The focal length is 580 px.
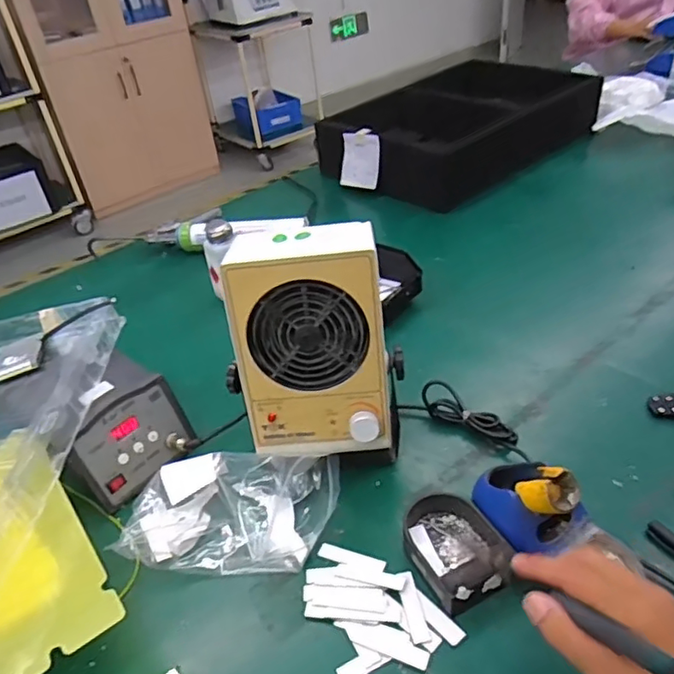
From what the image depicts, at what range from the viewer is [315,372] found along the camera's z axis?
553 mm

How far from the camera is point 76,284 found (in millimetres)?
1012

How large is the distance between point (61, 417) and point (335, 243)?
318 mm

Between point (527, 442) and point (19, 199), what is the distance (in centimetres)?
240.0

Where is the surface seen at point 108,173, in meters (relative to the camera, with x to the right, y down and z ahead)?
(-1.048, -0.746, 2.635)

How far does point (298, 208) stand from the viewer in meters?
1.116

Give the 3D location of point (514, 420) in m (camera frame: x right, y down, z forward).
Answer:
(0.199, 0.094, 0.646)

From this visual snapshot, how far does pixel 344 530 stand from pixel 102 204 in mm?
2510

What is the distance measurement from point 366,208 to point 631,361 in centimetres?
61.3

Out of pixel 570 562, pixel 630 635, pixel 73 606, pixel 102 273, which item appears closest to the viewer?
pixel 630 635

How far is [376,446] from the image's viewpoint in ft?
1.882

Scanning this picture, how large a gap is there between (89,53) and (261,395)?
2410mm

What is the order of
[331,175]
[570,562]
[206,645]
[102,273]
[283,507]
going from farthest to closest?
[331,175], [102,273], [283,507], [206,645], [570,562]

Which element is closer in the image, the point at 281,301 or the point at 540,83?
the point at 281,301

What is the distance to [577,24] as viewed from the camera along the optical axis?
71.37 inches

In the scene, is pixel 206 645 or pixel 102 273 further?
pixel 102 273

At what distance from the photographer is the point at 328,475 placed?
0.589 meters

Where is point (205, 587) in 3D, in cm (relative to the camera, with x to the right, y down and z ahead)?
(-12.2, 23.2, 52.5)

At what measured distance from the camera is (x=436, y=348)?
751mm

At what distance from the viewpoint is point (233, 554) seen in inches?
21.33

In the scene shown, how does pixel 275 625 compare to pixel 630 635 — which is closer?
pixel 630 635

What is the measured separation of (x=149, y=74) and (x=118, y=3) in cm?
28.4

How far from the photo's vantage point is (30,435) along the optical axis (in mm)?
510
